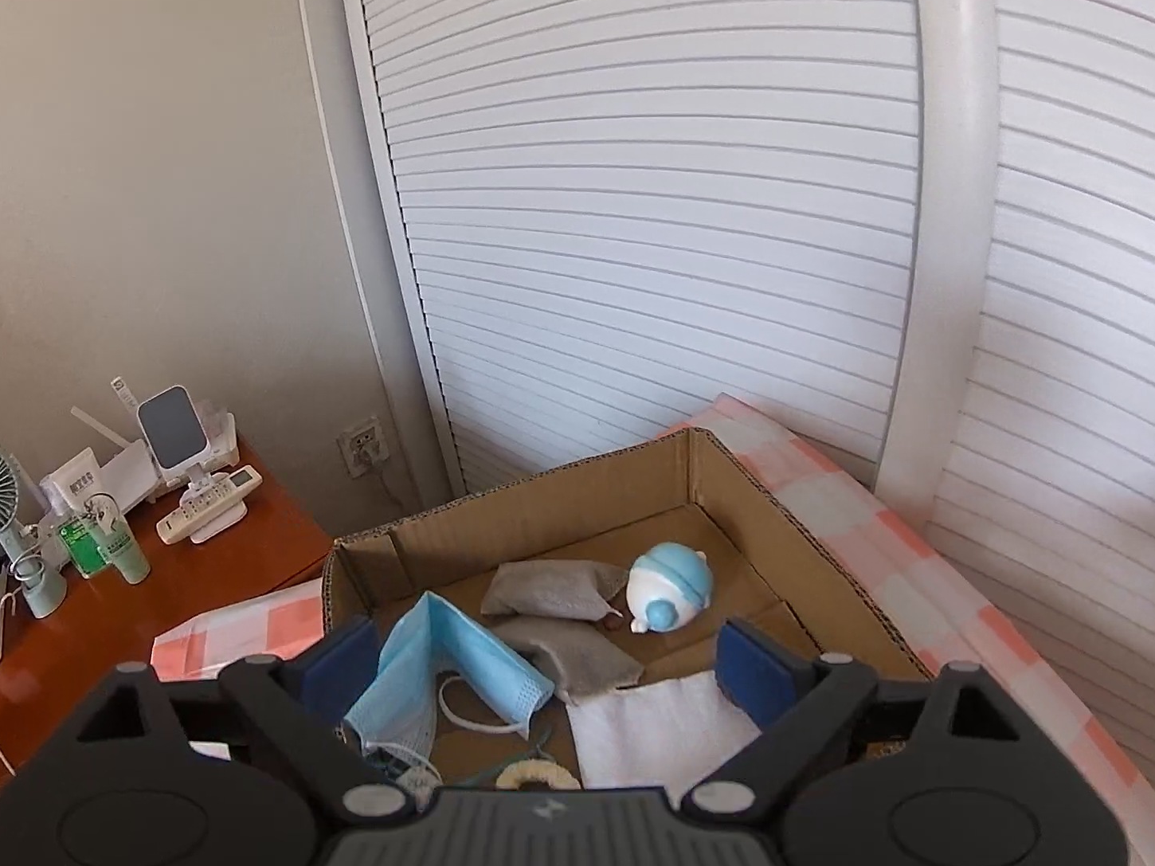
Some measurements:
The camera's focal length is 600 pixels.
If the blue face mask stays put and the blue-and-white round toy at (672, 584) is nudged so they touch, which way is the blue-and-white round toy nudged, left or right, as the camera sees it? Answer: left
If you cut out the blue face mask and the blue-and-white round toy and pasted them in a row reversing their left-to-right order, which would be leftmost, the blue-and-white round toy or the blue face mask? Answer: the blue-and-white round toy
